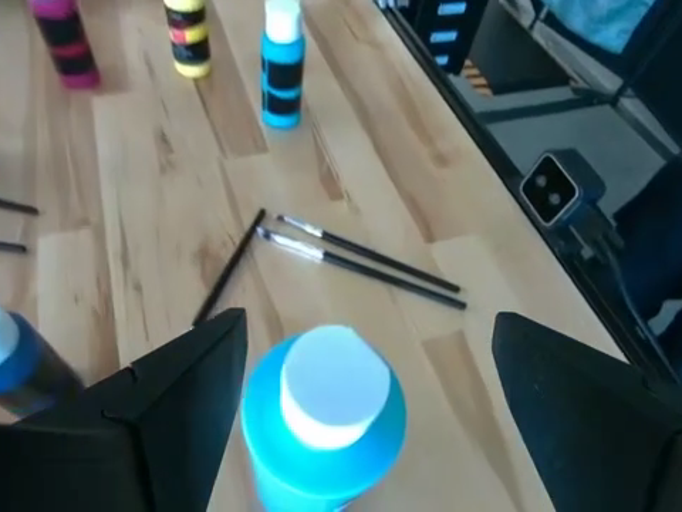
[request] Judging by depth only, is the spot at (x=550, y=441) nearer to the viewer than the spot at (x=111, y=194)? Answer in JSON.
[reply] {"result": true}
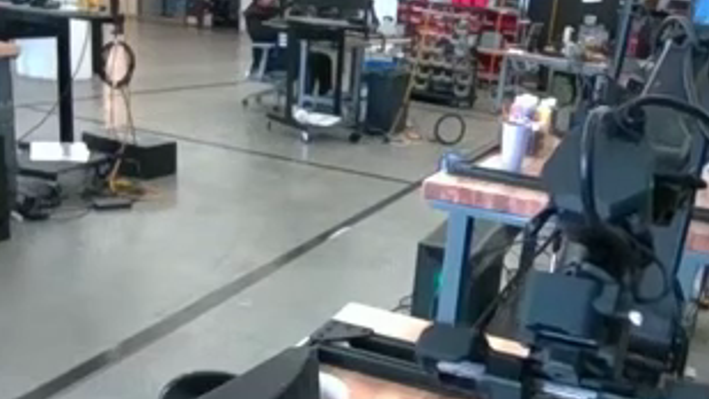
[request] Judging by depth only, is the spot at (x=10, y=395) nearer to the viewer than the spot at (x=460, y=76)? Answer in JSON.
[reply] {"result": true}
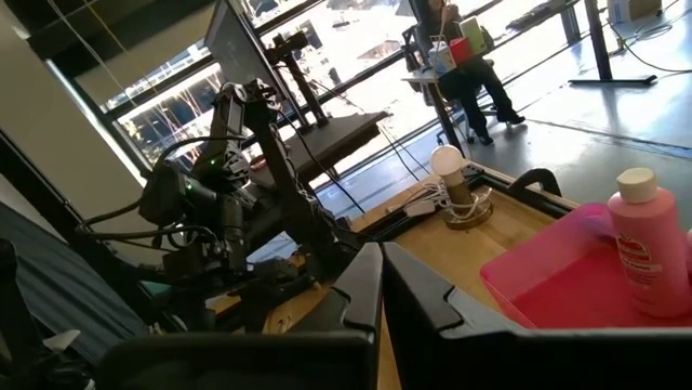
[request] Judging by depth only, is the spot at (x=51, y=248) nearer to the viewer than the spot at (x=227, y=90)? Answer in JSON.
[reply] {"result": false}
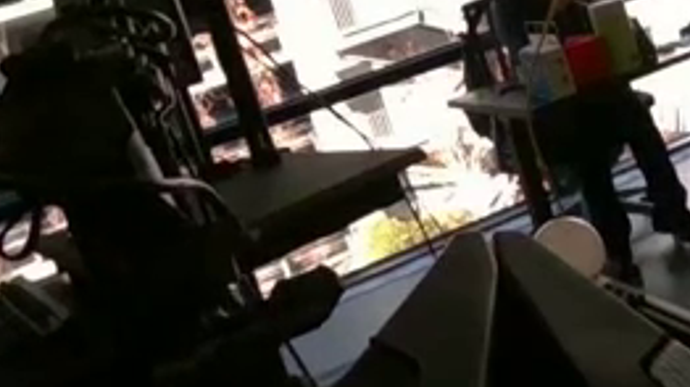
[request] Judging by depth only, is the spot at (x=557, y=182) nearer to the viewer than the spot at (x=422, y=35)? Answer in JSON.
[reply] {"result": true}
